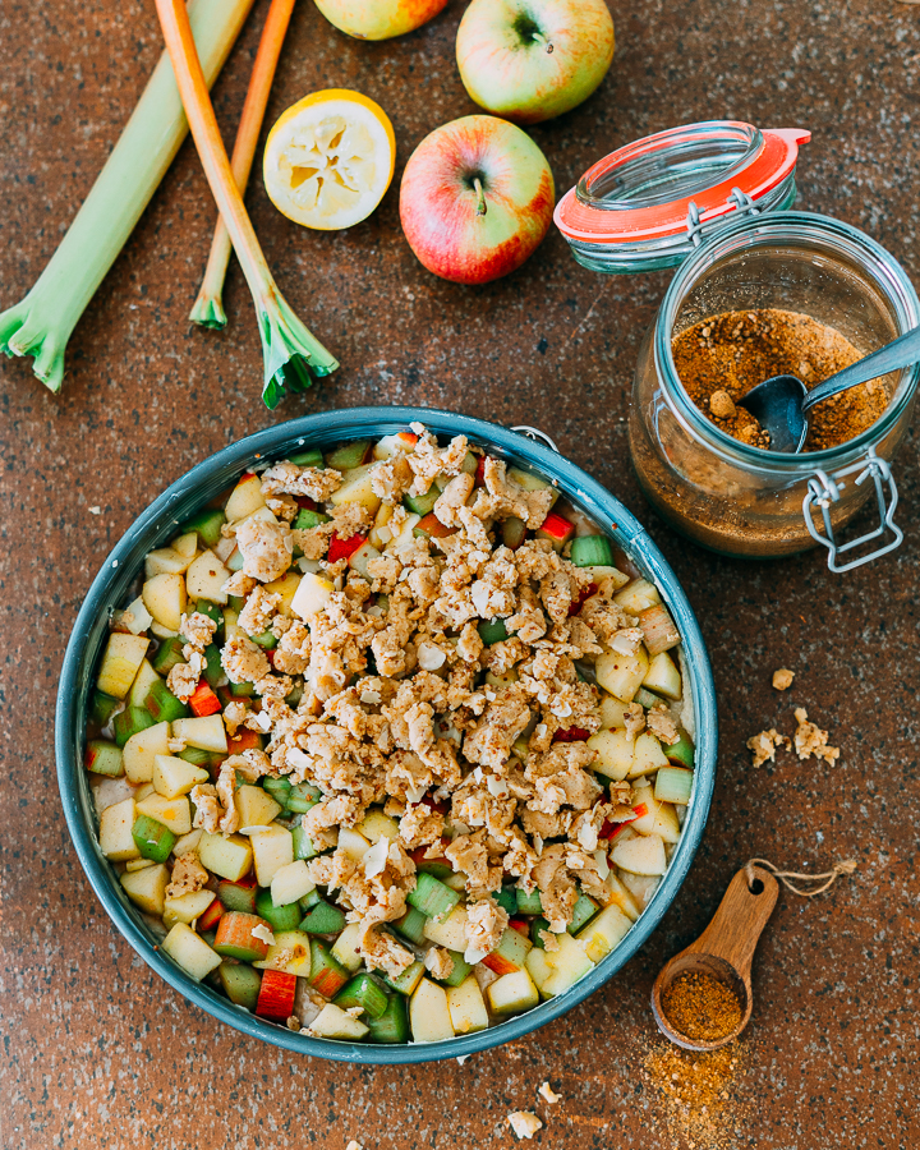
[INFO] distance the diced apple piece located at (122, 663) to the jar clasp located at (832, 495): 276 mm
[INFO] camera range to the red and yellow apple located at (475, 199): 499 mm
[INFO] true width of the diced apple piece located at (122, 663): 15 mm
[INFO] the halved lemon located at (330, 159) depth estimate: 526 mm
